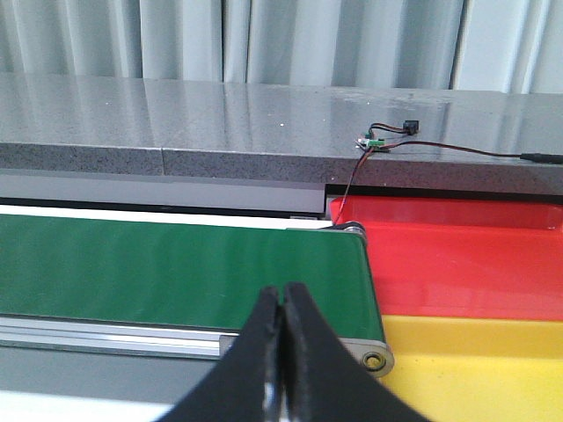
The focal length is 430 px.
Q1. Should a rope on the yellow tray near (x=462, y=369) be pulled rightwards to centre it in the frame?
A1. no

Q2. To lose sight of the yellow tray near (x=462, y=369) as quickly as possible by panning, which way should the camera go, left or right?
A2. left

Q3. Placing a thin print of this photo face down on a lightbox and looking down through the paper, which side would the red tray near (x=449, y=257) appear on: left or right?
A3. left

